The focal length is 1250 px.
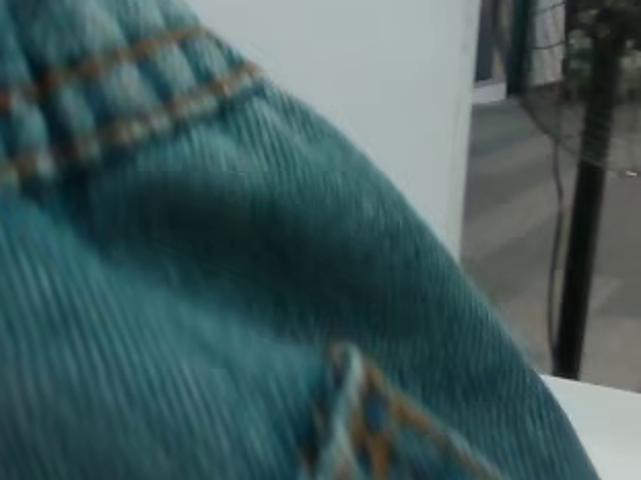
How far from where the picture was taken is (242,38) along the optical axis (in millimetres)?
764

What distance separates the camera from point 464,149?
0.740 m

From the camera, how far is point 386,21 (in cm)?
73.5

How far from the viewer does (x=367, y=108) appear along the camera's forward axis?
748 mm

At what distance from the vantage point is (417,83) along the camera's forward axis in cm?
73.6

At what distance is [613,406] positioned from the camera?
0.619 m

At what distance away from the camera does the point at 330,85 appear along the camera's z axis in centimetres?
75.3
